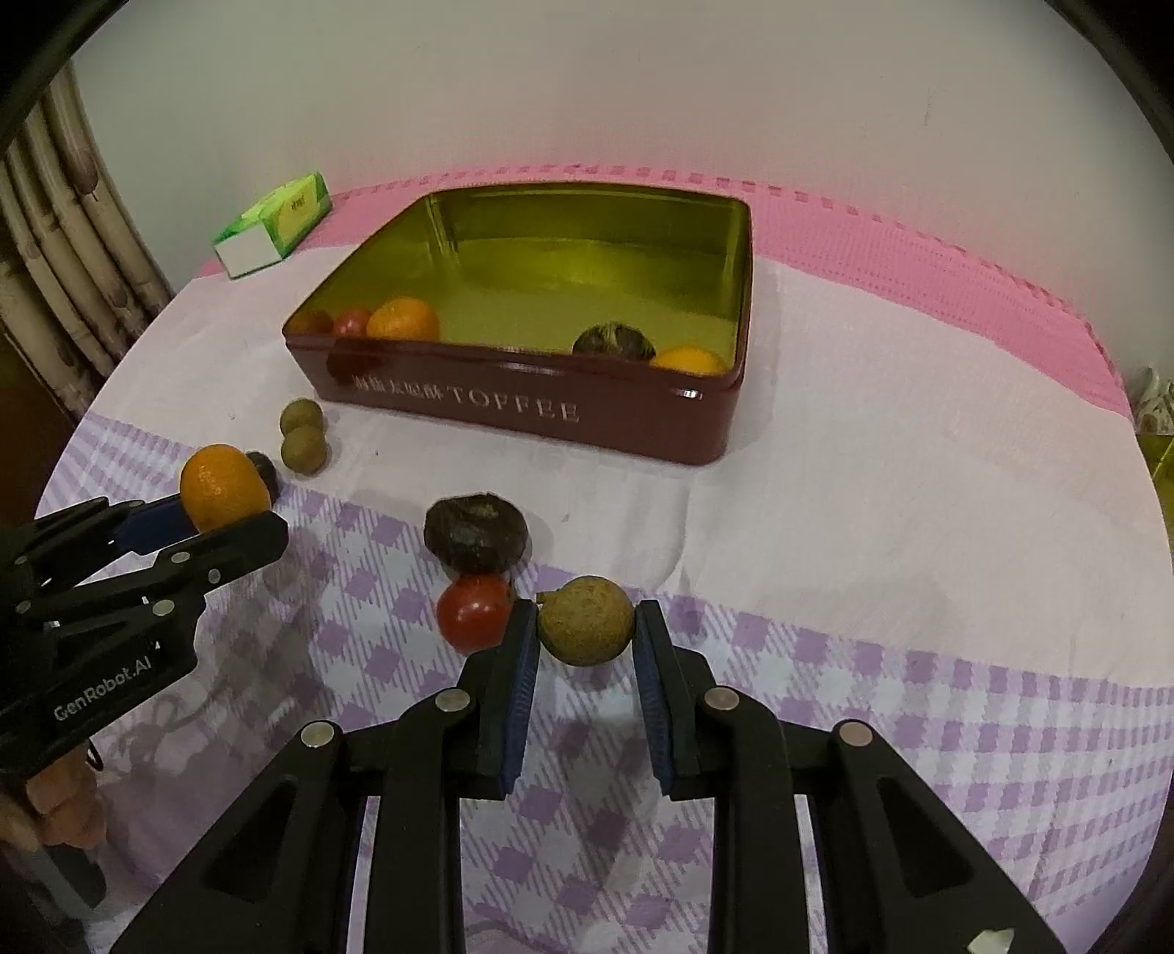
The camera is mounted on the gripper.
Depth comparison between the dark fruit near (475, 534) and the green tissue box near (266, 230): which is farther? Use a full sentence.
As for the dark fruit near (475, 534) and the green tissue box near (266, 230), the farther away is the green tissue box.
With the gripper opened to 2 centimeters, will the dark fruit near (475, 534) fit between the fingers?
no
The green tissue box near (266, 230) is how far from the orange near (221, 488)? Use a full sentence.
The distance separating the orange near (221, 488) and the green tissue box near (266, 230) is roughly 40.8 centimeters.
